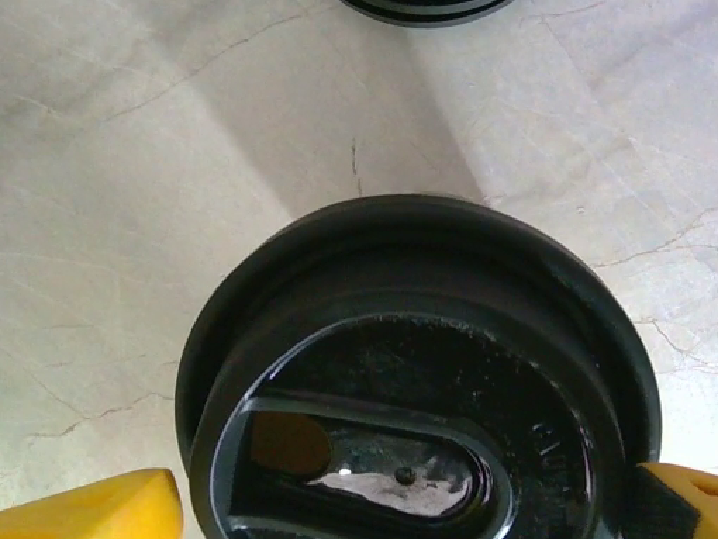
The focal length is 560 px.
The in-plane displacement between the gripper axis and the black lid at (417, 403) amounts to 0.002 metres to the right and 0.018 metres up.
